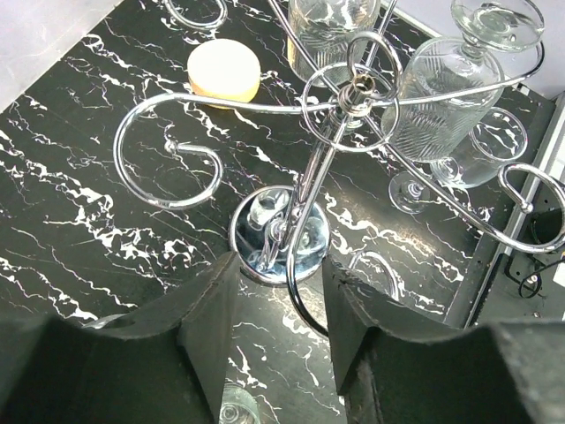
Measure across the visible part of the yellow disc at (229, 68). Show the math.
Actual size ≈ 10.9 cm
Edges: (187, 63), (260, 73)
Size in the image = √((260 − 187)² + (73 − 63)²) = 74 px
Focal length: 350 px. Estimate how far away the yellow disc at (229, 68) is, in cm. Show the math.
Distance = focal length × actual size ÷ size in the image = 350 × 10.9 ÷ 74 = 51.6 cm
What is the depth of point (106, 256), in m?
0.461
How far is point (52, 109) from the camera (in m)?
0.505
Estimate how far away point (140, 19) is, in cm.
56.5
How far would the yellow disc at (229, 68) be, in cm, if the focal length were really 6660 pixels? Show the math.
Distance = focal length × actual size ÷ size in the image = 6660 × 10.9 ÷ 74 = 981.0 cm
